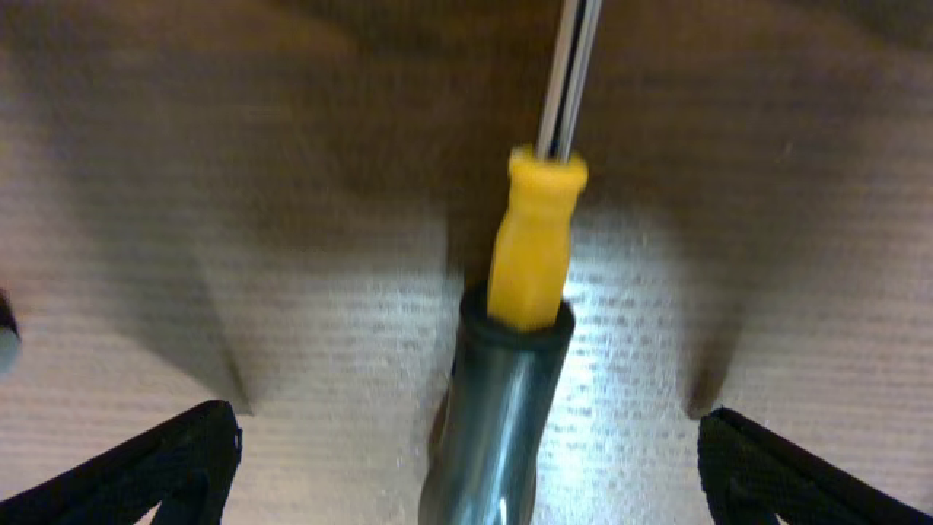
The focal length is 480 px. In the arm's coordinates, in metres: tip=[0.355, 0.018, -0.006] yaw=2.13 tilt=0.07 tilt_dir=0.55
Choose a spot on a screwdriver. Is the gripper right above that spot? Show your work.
Screwdriver: at (516, 315)
Going straight down, the gripper lands at: (465, 430)
Offset right in the image ≈ 0.007 m
Offset up in the image ≈ 0.036 m
Image right, in the arm's axes = (cos(yaw), sin(yaw)) = (cos(2.13), sin(2.13)) = (-0.531, 0.848)
Image up, in the arm's axes = (-sin(yaw), cos(yaw)) = (-0.848, -0.531)
Move = offset right × image right + offset up × image up = 0.007 × (-0.531, 0.848) + 0.036 × (-0.848, -0.531) = (-0.034, -0.013) m
Target = tip + move = (0.355, 0.018) + (-0.034, -0.013) = (0.321, 0.005) m
Length of the move = √((-0.034)² + (-0.013)²) = 0.036 m
Lined up (within 0.02 m)? 0.036 ≥ 0.02, so no
